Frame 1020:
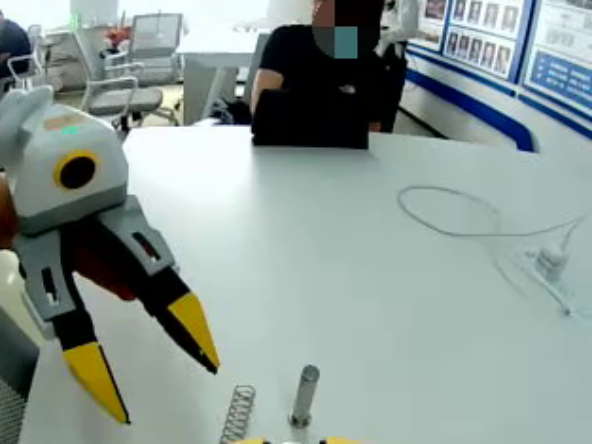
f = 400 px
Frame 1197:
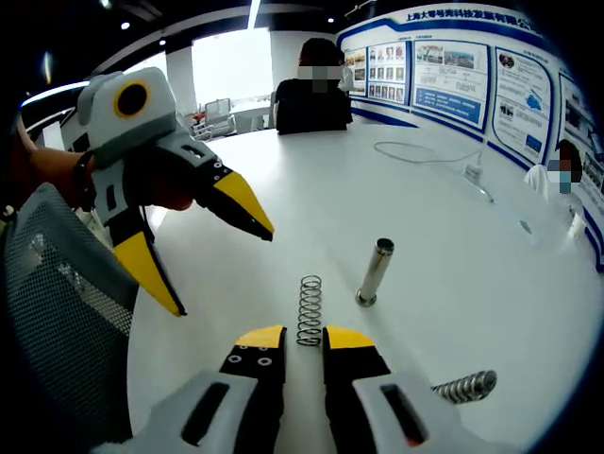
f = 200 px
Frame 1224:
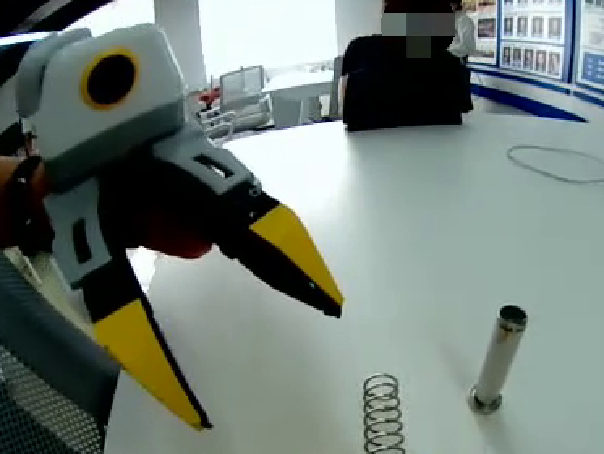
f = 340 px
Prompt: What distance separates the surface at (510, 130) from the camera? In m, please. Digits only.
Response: 0.56

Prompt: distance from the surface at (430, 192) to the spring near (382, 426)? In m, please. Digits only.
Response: 0.26

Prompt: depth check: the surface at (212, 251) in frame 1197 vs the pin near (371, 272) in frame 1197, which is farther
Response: surface at (212, 251) in frame 1197

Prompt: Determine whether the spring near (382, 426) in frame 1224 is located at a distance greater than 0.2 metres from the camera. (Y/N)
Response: N.

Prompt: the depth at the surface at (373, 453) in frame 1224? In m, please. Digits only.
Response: 0.12

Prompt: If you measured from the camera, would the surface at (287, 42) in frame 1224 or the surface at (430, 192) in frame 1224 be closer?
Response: surface at (430, 192) in frame 1224

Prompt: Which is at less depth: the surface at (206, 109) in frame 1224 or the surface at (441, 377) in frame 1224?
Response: surface at (441, 377) in frame 1224

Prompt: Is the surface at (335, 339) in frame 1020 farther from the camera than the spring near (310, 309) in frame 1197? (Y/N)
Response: Y.

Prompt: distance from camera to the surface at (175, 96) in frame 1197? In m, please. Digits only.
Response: 2.85

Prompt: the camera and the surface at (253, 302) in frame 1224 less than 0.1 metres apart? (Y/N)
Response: N.

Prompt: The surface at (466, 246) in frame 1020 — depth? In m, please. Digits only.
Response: 0.50

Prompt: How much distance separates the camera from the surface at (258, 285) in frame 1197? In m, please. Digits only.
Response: 0.15

